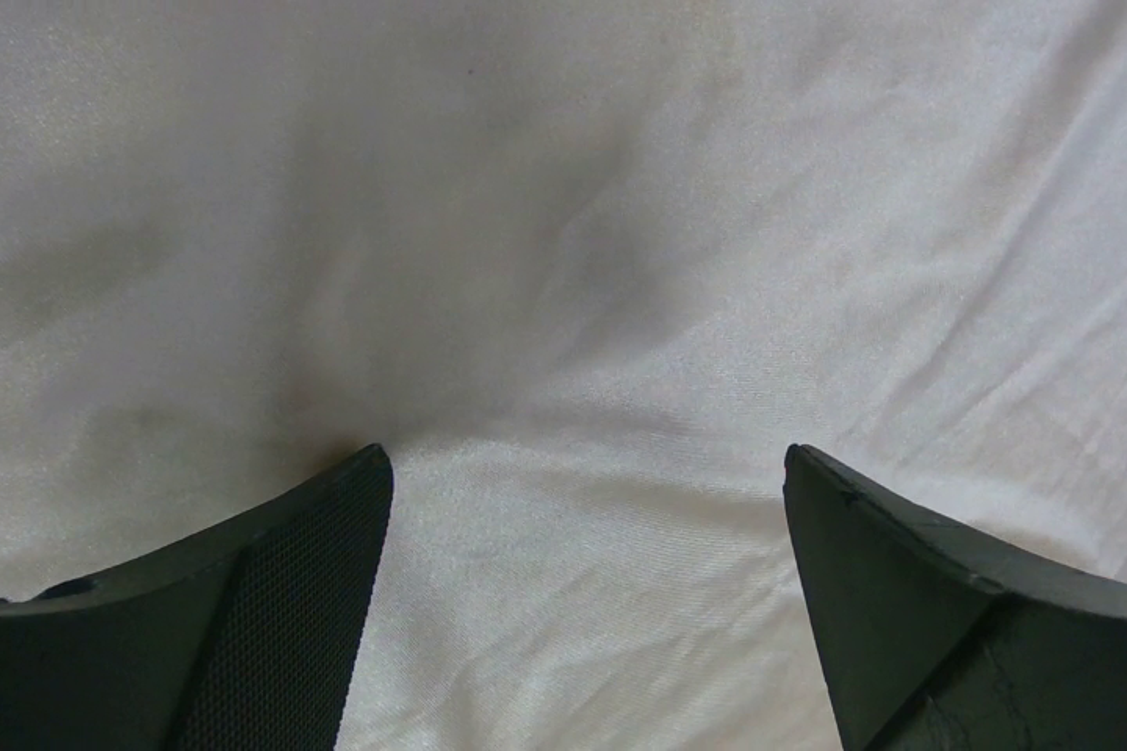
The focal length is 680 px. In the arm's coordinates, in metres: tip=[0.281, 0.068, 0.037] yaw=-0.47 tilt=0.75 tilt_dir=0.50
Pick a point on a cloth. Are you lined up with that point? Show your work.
Cloth: pixel (587, 246)
Spot straight below the gripper: (543, 430)
Gap right in the image ≈ 0.011 m
Gap up in the image ≈ 0.045 m
Image right, in the arm's axes = (cos(yaw), sin(yaw)) = (cos(-0.47), sin(-0.47)) = (0.892, -0.453)
Image up, in the arm's axes = (-sin(yaw), cos(yaw)) = (0.453, 0.892)
Move = gap right · image right + gap up · image up = 0.011 · (0.892, -0.453) + 0.045 · (0.453, 0.892) = (0.030, 0.035) m
Target = tip + move = (0.281, 0.068) + (0.030, 0.035) = (0.311, 0.103) m
Length of the move = √(0.030² + 0.035²) = 0.046 m
Lined up (within 0.02 m)? 0.046 ≥ 0.02, so no
